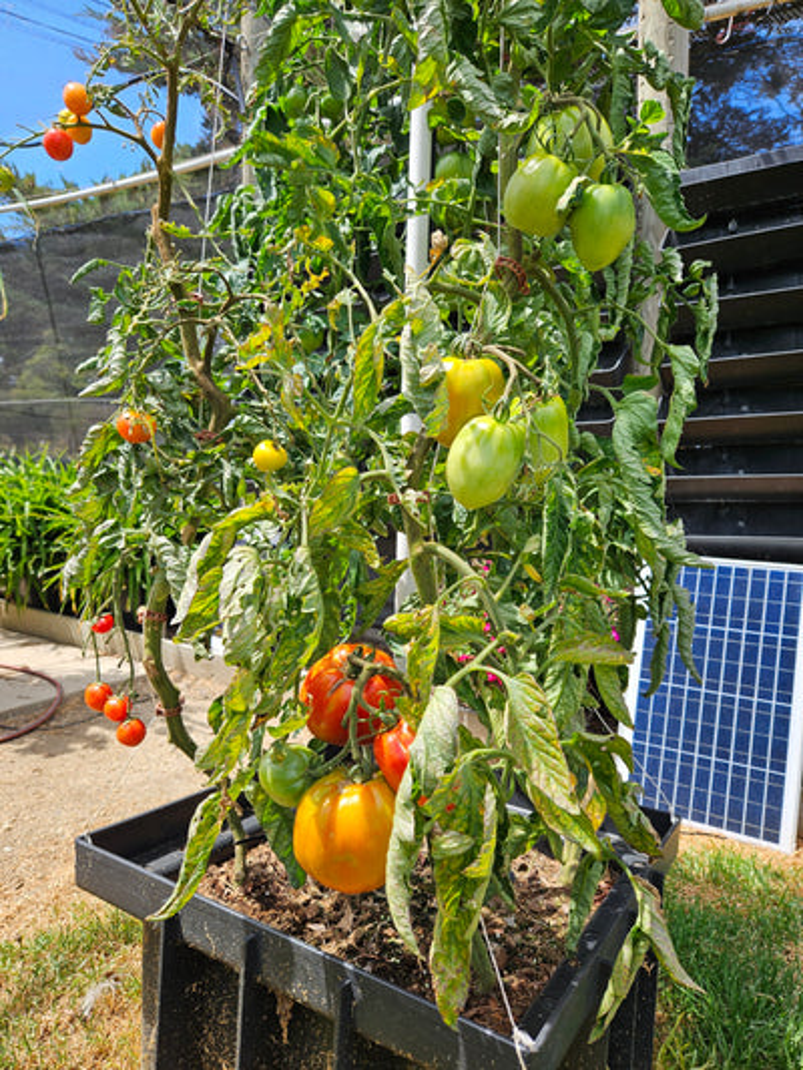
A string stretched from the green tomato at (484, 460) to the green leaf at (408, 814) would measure 0.27 meters.
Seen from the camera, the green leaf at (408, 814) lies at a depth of 0.77 meters.
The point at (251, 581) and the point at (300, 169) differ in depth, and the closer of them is the point at (251, 581).
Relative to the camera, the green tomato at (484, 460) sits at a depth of 0.79 meters.
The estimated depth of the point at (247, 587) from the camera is 0.86 meters.
